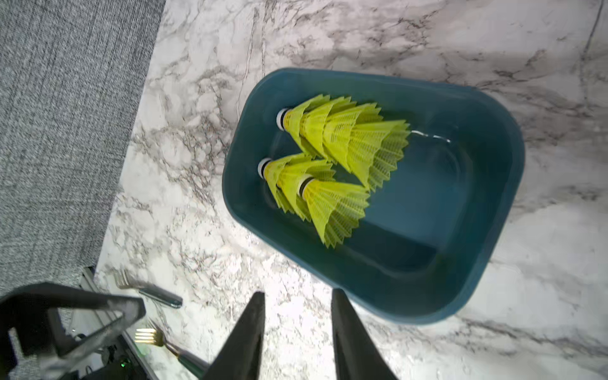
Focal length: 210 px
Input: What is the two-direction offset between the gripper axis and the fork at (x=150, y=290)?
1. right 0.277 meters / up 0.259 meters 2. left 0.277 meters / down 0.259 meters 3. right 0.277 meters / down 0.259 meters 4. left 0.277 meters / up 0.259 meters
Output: 2
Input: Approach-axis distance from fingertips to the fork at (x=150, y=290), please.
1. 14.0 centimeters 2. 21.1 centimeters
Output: 2
